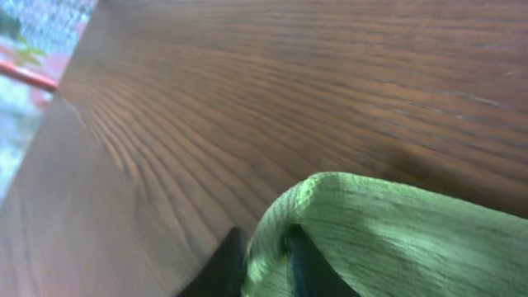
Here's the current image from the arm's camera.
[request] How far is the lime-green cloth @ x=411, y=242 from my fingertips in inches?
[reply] About 2.1 in
